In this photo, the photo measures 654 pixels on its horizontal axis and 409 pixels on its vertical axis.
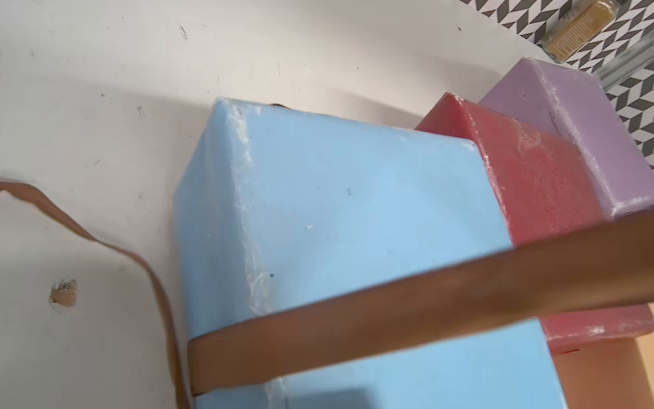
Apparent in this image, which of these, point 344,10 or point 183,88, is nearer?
point 183,88

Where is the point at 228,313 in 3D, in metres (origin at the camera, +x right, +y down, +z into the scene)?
(-0.029, 0.030, 0.100)

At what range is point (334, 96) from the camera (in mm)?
291

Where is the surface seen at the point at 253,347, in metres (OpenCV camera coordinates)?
(-0.019, 0.034, 0.086)

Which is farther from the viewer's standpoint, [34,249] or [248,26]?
[248,26]

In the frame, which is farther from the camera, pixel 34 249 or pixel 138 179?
pixel 138 179

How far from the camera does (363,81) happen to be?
32.2cm

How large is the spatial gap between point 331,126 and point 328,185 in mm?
27

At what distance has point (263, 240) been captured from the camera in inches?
4.03

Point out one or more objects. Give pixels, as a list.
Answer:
- brown ribbon (471,292)

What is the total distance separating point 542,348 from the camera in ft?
0.539

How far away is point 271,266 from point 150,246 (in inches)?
3.55

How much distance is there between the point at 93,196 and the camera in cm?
15.4

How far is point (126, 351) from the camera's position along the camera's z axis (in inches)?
5.38

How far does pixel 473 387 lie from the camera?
128mm

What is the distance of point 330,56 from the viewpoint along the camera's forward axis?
1.025ft

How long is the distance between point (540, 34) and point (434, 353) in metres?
0.688

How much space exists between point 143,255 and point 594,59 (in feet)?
2.861
